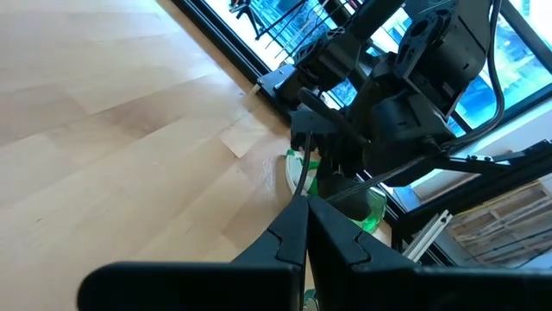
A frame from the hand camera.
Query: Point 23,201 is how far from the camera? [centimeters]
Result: roughly 21.5 centimeters
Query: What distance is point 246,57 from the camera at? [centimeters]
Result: roughly 58.5 centimeters
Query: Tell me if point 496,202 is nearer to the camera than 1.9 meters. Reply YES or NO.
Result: NO
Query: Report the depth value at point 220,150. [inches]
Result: roughly 15.3 inches
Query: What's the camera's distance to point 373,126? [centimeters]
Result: roughly 28.3 centimeters
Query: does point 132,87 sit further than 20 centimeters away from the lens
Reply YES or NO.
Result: YES
